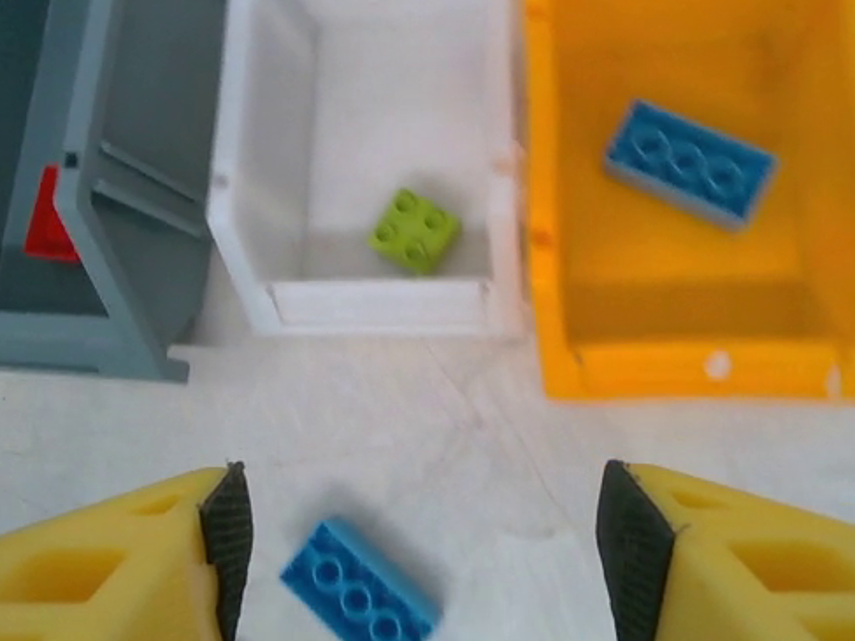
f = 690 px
Input: Would the gripper's straight-line trajectory pass more than 1.4 cm from the white container at (367, 88)?
Output: Yep.
Input: Determine if the lime green brick at (413, 234) sits right or left of the orange-yellow container at (732, 20) in the picture.
Output: left
Input: Which way does the blue brick at (343, 580) have to go in the picture to reach the lime green brick at (413, 234)? Up or down?
Output: up
